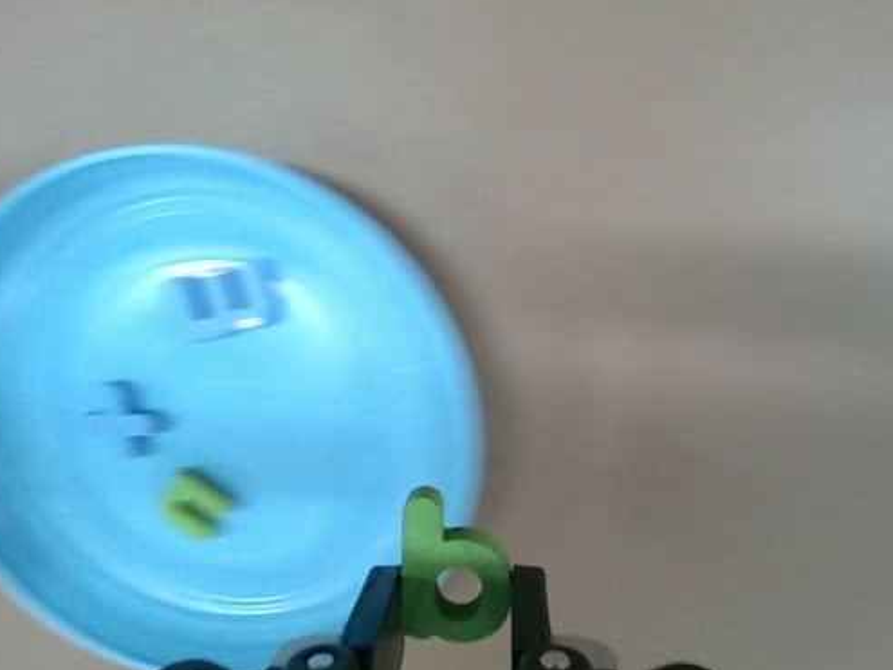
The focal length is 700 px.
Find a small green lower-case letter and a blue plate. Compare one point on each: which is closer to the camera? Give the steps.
Small green lower-case letter: pixel (433, 549), depth ≈ 14.5 cm
Blue plate: pixel (197, 380), depth ≈ 26.4 cm
Depths: 14.5 < 26.4
Closer: small green lower-case letter
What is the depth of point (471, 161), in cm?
24.6
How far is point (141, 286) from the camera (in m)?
0.257
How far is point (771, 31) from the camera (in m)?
0.231
